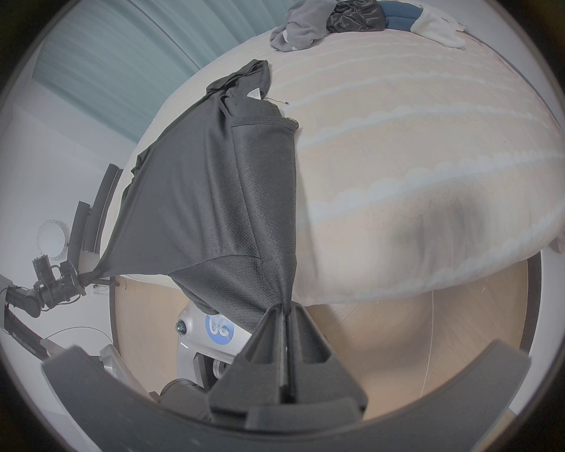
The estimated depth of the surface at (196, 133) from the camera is 22.2 cm.
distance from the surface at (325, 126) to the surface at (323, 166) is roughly 5.3 cm
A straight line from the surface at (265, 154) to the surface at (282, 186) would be 3.3 cm long.
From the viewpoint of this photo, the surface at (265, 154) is 12.2 cm away.
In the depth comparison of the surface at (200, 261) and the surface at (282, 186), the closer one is the surface at (282, 186).
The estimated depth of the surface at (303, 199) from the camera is 12.4 cm.
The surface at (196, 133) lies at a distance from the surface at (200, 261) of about 22.6 cm.
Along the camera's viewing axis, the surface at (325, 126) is 13.7 cm out.
